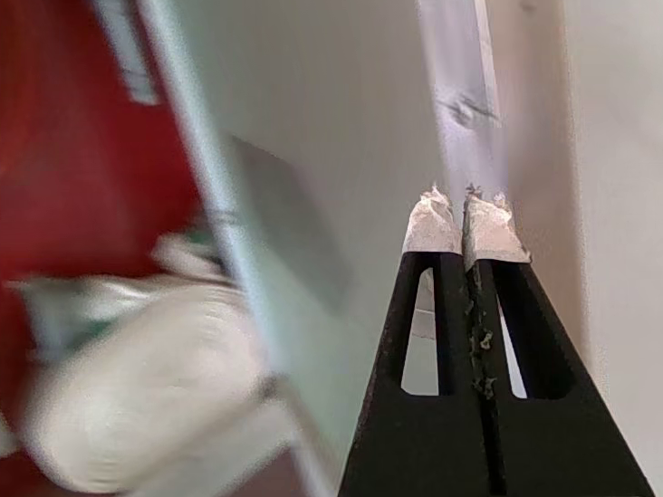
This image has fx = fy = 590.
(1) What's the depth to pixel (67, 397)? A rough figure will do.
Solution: Pixel (67, 397) lies at roughly 26 in from the camera.
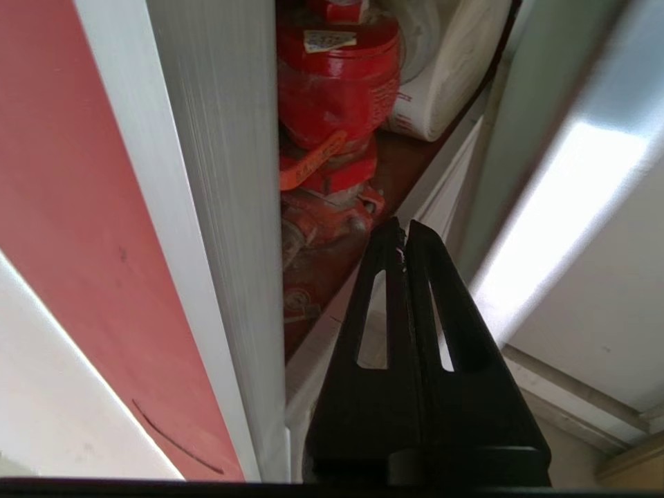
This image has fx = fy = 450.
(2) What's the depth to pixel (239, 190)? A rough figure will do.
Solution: Pixel (239, 190) lies at roughly 6 in from the camera.
